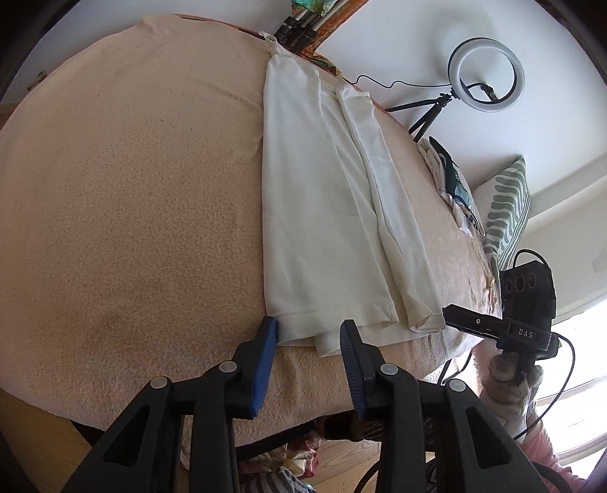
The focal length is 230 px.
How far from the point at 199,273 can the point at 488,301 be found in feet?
2.253

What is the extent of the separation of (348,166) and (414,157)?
0.335 metres

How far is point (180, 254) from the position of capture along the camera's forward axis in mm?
108

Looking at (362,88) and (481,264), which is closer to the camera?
(362,88)

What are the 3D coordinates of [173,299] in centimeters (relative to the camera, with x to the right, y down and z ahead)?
(-6.4, 1.8, 9.9)

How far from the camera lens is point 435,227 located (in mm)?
358

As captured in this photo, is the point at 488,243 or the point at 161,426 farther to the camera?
the point at 488,243

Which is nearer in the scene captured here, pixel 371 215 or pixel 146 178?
pixel 146 178

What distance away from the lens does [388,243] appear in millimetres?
214

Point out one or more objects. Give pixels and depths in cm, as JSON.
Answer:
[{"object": "table", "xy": [133, 190], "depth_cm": 10.1}]

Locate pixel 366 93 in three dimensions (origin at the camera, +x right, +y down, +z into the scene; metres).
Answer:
(0.116, -0.327, 0.352)

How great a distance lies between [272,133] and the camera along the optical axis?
0.176m

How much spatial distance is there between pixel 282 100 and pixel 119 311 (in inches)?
9.64

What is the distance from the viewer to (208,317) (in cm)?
10.6

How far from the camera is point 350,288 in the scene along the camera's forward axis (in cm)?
15.7

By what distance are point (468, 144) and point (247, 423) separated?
1028 millimetres

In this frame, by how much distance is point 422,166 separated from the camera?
482 mm

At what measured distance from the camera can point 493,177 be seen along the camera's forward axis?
0.760 meters
